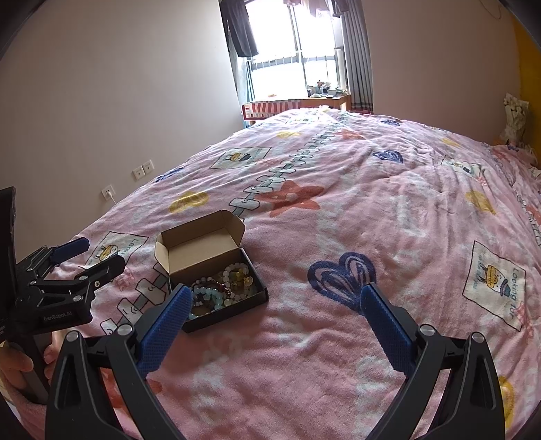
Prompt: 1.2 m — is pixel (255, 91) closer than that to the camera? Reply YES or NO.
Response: NO

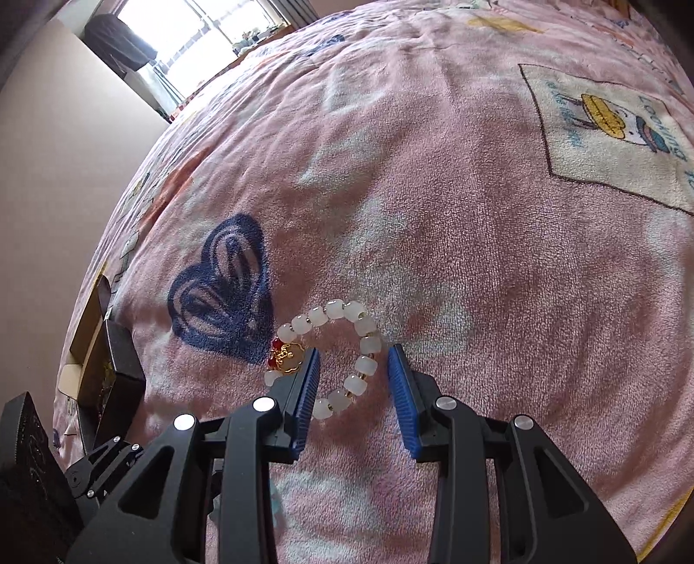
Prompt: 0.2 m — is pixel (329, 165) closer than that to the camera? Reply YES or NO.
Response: YES

